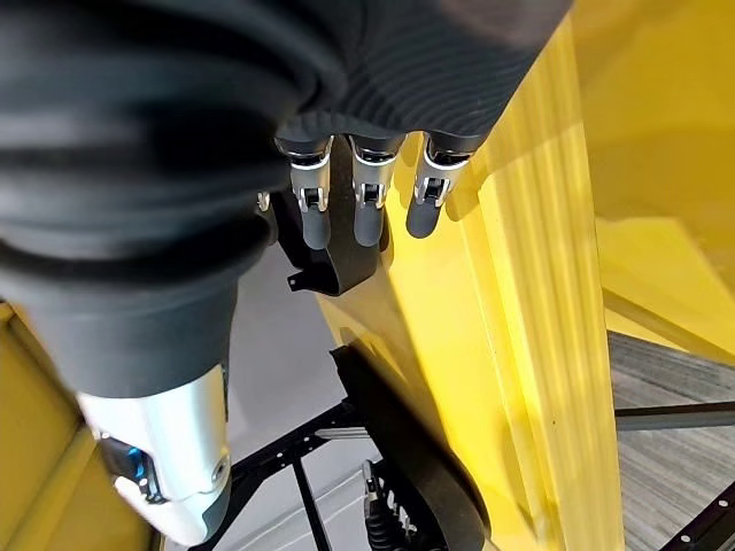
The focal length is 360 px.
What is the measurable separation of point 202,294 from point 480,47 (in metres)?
0.064

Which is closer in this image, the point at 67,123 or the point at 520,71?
the point at 67,123

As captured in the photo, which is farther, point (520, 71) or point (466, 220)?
point (466, 220)

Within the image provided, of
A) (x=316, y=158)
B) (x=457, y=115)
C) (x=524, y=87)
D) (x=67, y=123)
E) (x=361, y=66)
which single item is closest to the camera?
(x=67, y=123)

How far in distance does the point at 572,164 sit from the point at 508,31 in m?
0.080

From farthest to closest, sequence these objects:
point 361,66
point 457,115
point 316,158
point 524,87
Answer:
point 316,158, point 524,87, point 457,115, point 361,66

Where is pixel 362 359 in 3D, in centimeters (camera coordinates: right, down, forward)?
(1.8, 9.4, 50.8)

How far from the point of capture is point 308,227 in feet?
0.601

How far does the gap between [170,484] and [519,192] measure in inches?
5.16

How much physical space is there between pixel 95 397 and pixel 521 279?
0.436 ft

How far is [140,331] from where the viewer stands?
0.056 metres

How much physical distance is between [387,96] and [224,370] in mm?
64

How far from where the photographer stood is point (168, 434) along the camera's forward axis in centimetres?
6.9

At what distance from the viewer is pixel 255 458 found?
0.646 m

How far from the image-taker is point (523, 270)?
135 millimetres

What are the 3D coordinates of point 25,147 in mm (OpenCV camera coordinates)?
(-35, -16, 39)

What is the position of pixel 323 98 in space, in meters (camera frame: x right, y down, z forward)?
(-0.005, -0.035, 0.066)

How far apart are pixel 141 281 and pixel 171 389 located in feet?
0.077

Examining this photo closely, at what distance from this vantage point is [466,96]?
0.078 m

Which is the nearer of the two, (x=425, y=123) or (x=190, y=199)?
(x=190, y=199)

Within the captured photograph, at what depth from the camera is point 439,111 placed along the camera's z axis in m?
0.080

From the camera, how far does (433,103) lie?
77 millimetres

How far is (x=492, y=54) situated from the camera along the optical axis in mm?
67
